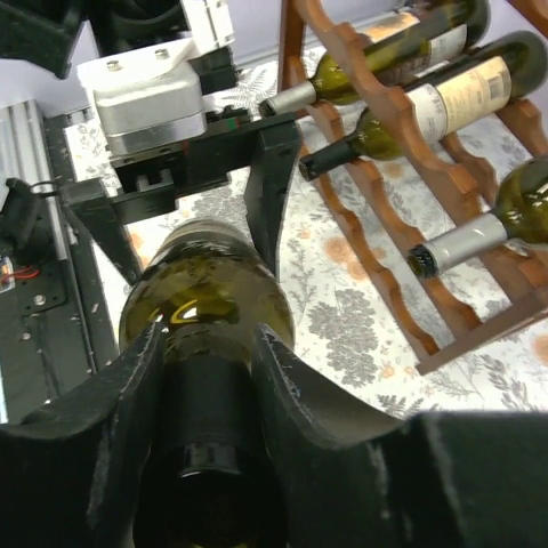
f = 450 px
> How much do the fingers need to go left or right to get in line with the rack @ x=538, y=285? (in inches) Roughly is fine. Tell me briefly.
9 in right.
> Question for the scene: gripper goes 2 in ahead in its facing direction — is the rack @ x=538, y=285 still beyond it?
yes
